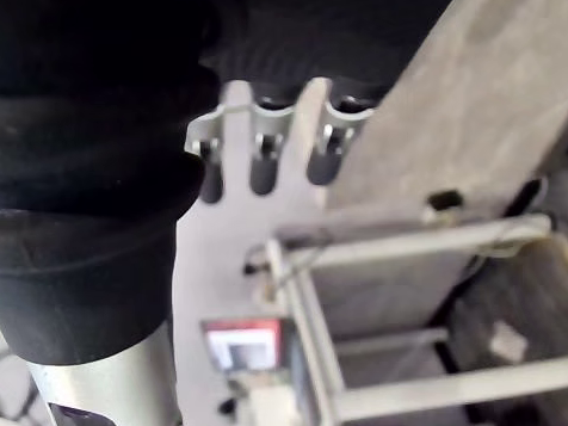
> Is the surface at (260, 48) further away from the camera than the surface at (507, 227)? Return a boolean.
false
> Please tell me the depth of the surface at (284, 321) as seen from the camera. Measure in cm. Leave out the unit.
92.0
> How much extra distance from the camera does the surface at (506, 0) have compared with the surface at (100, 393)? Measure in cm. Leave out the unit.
12.3
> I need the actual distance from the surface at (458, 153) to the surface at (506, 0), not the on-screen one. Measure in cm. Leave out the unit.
9.3
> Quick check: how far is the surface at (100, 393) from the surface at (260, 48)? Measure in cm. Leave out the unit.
7.8
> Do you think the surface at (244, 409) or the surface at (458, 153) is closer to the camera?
surface at (458, 153)
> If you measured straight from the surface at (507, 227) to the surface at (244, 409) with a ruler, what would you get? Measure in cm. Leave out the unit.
84.9
